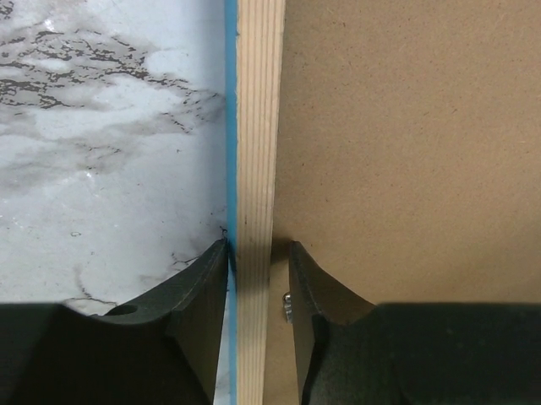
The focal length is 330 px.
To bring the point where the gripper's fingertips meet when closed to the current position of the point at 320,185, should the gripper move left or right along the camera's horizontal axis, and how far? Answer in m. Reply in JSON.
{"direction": "right", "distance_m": 0.027}

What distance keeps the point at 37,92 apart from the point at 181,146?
48mm

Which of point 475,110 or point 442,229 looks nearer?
point 475,110

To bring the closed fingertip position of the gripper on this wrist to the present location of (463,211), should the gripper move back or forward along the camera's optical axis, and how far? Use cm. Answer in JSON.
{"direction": "forward", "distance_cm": 2.0}

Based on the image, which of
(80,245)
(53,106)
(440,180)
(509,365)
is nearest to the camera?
(509,365)

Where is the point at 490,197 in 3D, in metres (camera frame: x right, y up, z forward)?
(0.112, 0.005, 0.169)

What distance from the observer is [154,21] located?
0.10 metres

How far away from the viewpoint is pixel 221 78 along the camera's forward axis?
118 mm

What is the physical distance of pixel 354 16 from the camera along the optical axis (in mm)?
111

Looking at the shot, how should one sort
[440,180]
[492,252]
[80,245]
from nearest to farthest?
[80,245] → [440,180] → [492,252]

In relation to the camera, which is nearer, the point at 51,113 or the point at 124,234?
the point at 51,113

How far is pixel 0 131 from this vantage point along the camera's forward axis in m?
0.11

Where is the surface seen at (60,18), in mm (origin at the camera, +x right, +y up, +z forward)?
(-63, 56, 98)

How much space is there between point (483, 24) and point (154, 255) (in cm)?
16.1

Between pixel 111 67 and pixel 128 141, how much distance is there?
2.5 cm

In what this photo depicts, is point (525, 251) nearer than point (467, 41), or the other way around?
point (467, 41)

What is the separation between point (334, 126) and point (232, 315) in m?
0.10

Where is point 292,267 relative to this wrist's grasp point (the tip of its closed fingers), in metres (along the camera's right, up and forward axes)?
(0.013, -0.002, -0.036)

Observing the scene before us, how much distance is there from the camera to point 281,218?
144 millimetres

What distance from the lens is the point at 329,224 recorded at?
15.2 cm

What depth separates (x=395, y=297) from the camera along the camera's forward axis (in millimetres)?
191

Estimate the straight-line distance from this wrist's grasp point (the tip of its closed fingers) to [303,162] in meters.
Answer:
0.04

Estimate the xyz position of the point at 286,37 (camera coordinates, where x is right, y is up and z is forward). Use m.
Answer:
(0.004, 0.056, 0.109)

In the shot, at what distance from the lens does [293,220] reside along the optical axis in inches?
5.75

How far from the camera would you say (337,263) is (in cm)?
16.6

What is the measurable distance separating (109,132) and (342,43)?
0.09 metres

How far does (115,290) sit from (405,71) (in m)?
0.15
